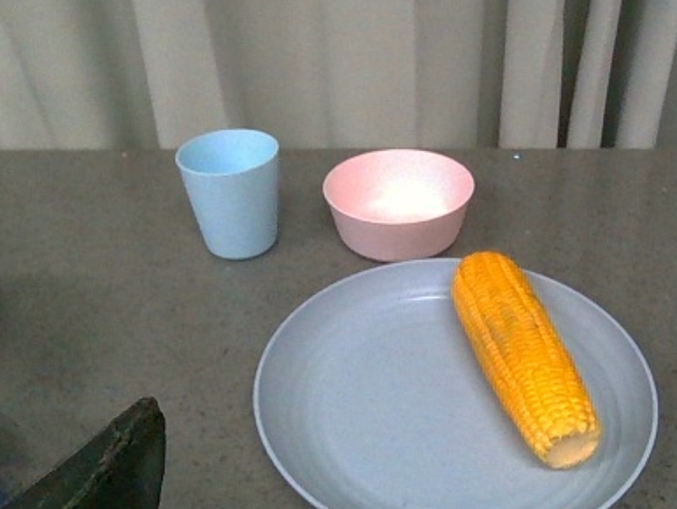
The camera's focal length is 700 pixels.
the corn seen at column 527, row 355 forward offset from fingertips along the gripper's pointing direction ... 23.0 centimeters
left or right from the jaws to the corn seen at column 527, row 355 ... right
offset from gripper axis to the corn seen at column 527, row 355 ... right: 6.5 centimeters, down: 16.9 centimeters
